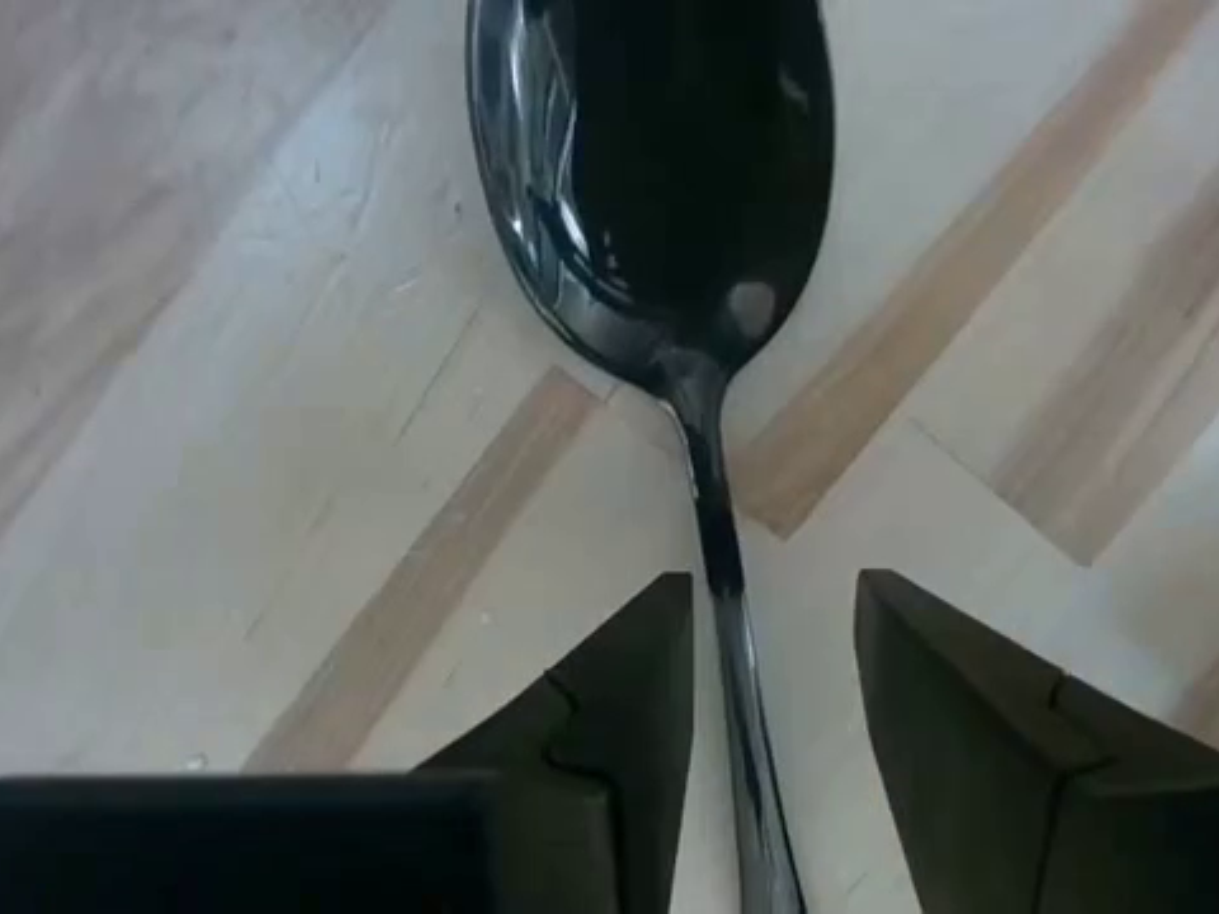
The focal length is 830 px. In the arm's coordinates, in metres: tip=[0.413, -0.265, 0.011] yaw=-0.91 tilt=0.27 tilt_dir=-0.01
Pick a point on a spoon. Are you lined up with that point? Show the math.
Spoon: at (656, 206)
Where the gripper would land: (763, 580)
Error right in the picture ≈ -0.017 m
Error up in the picture ≈ 0.052 m
Picture right, in the arm's axes = (cos(yaw), sin(yaw)) = (cos(-0.91), sin(-0.91)) = (0.614, -0.790)
Picture up, in the arm's axes = (-sin(yaw), cos(yaw)) = (0.790, 0.614)
Move = error right · picture right + error up · picture up = -0.017 · (0.614, -0.790) + 0.052 · (0.790, 0.614) = (0.031, 0.045) m
Target = tip + move = (0.413, -0.265) + (0.031, 0.045) = (0.444, -0.220) m
Length of the move = √(0.031² + 0.045²) = 0.055 m
Lined up (within 0.02 m)? 0.055 ≥ 0.02, so no
